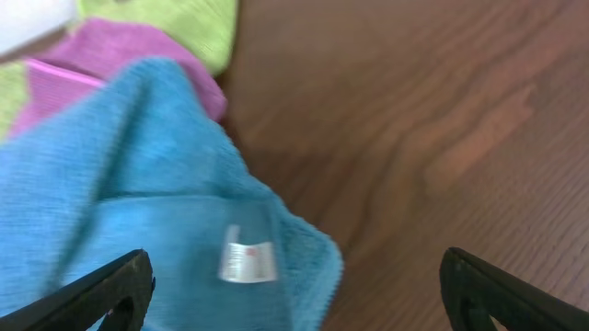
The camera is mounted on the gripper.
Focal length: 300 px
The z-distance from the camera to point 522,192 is 17.8 centimetres.
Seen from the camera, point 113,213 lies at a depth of 14.9 centimetres.
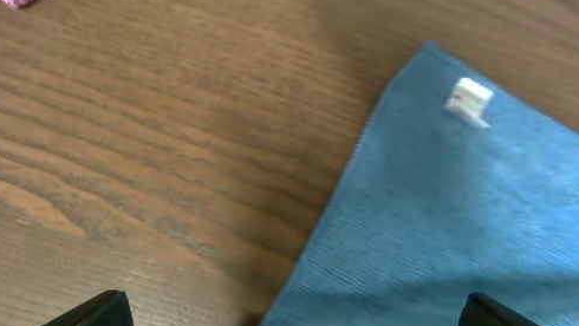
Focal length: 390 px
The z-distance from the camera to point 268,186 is 20.4 centimetres.
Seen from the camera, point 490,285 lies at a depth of 19.8 centimetres.
